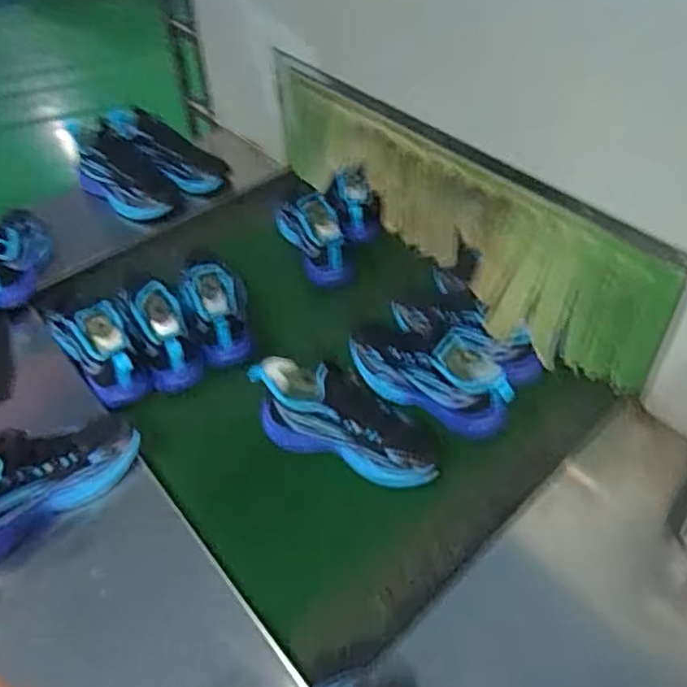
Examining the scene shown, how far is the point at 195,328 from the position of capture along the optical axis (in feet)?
3.102

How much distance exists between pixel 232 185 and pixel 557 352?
0.696m

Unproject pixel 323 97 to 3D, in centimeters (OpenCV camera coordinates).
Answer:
(-3.5, -43.2, 106.7)

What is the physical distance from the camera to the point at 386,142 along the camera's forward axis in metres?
1.000

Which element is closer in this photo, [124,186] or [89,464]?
[89,464]

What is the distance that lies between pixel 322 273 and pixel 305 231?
3.05 inches

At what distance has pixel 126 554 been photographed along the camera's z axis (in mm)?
777

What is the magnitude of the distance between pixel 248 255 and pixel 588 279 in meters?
0.597

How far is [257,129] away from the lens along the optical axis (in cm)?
142.1

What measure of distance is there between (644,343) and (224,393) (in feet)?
1.877

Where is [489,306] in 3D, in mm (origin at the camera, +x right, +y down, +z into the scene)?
(200, -53, 874)

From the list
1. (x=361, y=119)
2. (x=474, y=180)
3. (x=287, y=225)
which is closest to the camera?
(x=474, y=180)

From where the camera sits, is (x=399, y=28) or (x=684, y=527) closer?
(x=684, y=527)

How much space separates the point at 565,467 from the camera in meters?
0.862

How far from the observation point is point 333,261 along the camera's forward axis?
1.043 meters

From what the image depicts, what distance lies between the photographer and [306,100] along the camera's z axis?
3.703 ft

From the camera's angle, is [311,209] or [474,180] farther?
[311,209]

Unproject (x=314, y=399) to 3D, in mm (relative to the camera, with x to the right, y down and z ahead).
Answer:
(-36, 65, 809)

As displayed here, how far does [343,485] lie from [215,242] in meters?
0.542

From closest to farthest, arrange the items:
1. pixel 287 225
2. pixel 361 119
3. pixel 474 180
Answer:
pixel 474 180
pixel 361 119
pixel 287 225

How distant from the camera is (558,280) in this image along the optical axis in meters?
0.848

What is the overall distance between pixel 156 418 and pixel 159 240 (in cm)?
40.4

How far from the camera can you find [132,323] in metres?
0.917
